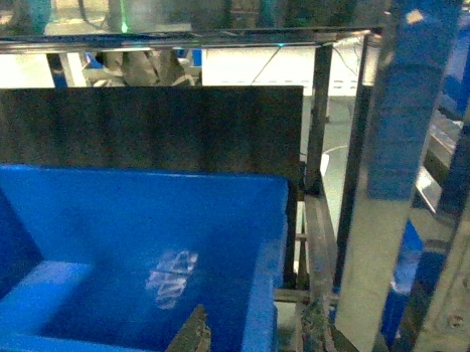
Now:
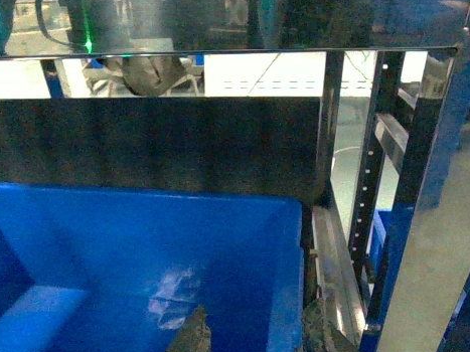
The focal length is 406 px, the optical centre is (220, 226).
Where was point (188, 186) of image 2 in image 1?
[186, 166]
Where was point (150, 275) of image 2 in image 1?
[151, 249]
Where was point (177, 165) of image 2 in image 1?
[176, 147]
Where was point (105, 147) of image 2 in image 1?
[111, 131]
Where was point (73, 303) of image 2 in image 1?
[80, 275]
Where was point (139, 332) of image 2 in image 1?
[141, 299]
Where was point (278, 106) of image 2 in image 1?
[266, 93]
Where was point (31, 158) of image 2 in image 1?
[43, 142]
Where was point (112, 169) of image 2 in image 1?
[117, 151]
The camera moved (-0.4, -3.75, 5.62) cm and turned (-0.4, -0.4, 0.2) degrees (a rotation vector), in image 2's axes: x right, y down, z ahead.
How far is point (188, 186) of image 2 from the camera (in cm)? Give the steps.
Same point in image 1: (186, 166)
Lens distortion: small
Corrected for the turn = (186, 166) rotated by (0.4, 0.4, -0.2) degrees = (189, 163)
Parallax in y = 163 − 186 = -23 px
Pixels from centre = 163 − 226 = -63 px
Depth = (focal length × move down − pixels from centre × move ahead) ÷ parallax = (406 × (-3.75) − (-63) × 5.62) ÷ (-23) = (-1522.5 − (-354.06)) ÷ (-23) = -1168.44 ÷ (-23) = 50.8 cm
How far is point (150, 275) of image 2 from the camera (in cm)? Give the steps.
Same point in image 1: (151, 249)
Lens distortion: small
Corrected for the turn = (151, 249) rotated by (0.4, 0.4, -0.2) degrees = (154, 246)
Parallax in y = 246 − 275 = -29 px
Pixels from centre = 246 − 226 = 20 px
Depth = (focal length × move down − pixels from centre × move ahead) ÷ parallax = (406 × (-3.75) − 20 × 5.62) ÷ (-29) = (-1522.5 − 112.4) ÷ (-29) = -1634.9 ÷ (-29) = 56.4 cm
